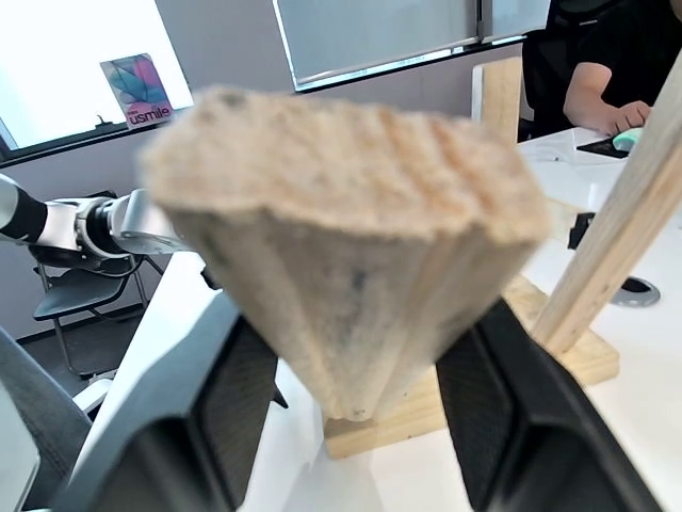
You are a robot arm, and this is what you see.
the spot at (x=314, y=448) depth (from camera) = 0.26 meters
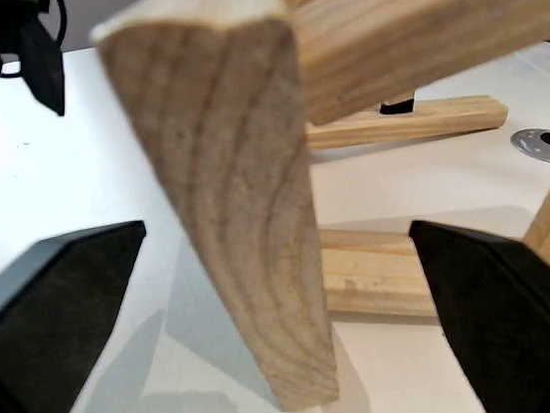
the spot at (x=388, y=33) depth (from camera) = 0.08 meters
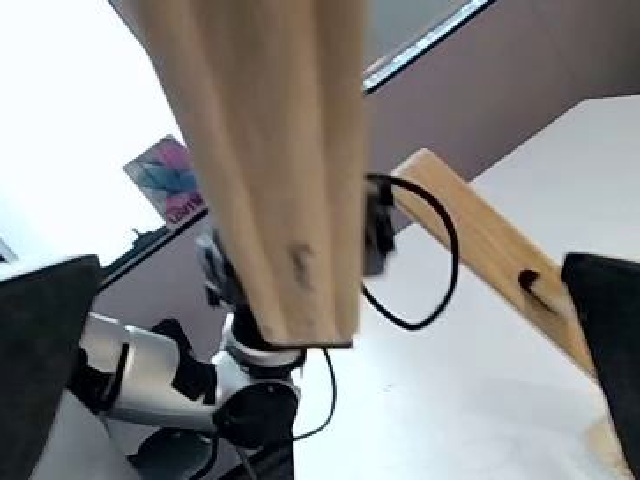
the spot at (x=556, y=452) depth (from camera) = 0.38 meters
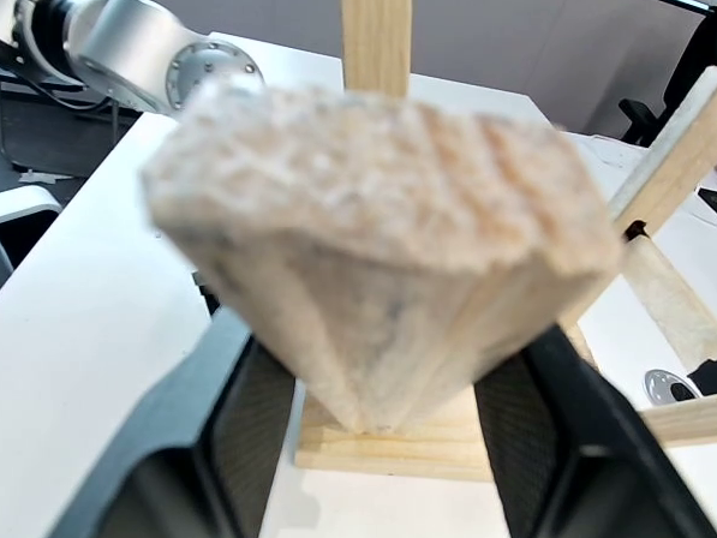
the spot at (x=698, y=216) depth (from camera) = 0.48 meters
